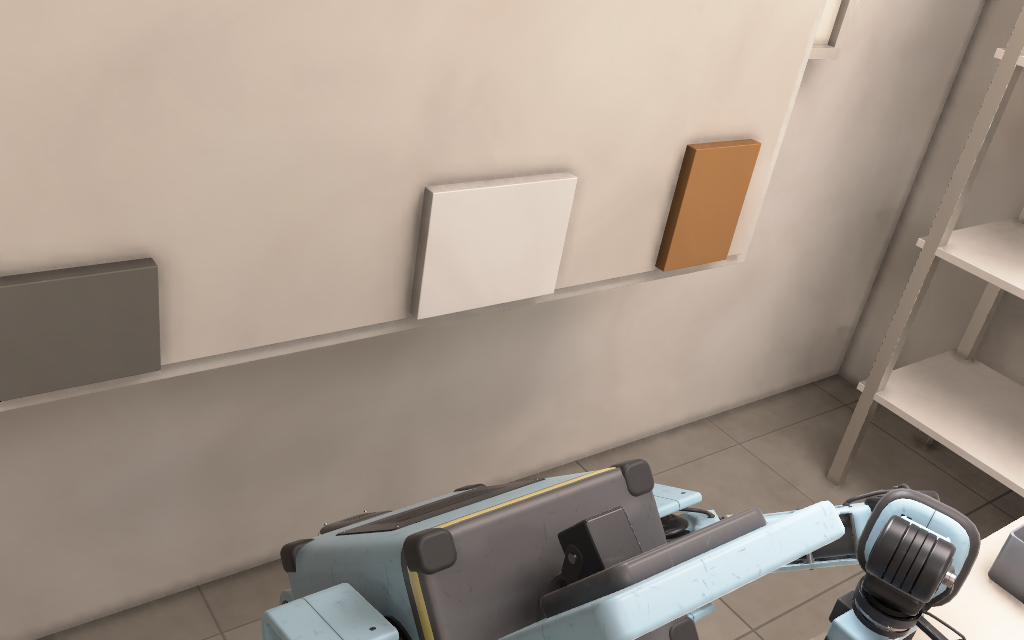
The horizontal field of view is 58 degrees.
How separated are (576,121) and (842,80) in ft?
4.440

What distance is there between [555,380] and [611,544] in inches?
58.57

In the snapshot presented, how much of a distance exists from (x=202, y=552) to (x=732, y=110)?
1.448 metres

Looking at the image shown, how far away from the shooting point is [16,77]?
1004 millimetres

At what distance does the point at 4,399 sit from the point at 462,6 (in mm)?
782

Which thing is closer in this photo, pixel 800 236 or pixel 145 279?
pixel 145 279

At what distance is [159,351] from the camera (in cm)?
124.1

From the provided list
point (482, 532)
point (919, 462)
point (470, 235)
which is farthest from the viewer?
point (919, 462)

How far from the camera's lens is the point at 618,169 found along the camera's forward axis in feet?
5.305

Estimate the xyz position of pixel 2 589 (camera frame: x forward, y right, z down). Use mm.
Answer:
(1790, -982, 520)

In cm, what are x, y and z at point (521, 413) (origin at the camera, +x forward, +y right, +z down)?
(244.9, 2.5, 24.7)

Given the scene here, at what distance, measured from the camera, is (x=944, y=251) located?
2396 mm

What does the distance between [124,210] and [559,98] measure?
2.202 ft

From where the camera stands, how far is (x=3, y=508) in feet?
5.595

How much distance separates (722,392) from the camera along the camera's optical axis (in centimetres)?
299.6

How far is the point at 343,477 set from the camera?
218.0cm

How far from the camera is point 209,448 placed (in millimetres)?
1911

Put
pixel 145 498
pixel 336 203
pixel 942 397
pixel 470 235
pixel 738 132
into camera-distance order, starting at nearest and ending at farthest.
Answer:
1. pixel 336 203
2. pixel 470 235
3. pixel 738 132
4. pixel 145 498
5. pixel 942 397

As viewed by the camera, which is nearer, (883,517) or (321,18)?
(883,517)

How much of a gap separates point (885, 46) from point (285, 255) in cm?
197.6

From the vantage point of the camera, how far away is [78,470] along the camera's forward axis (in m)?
1.757

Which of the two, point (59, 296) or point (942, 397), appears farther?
point (942, 397)

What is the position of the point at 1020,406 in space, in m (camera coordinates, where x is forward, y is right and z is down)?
(2.700, 1.479, 0.252)
